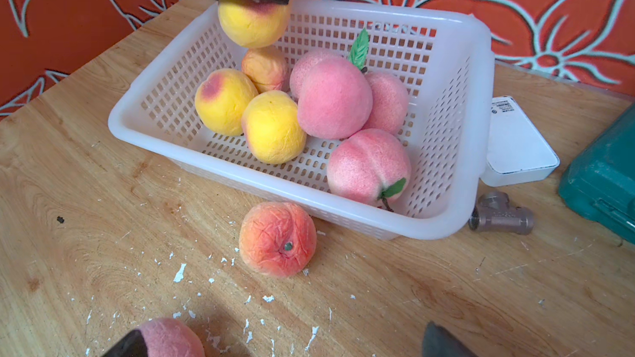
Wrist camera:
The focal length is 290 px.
If you stood opposite the camera facing the lens, which side is the basket at pixel (428,46) on, left or right?
Answer: left
With col = 1 - int(2 * x / width), which index would the basket at pixel (428,46) get, column 0 or column 1?
Answer: column 0
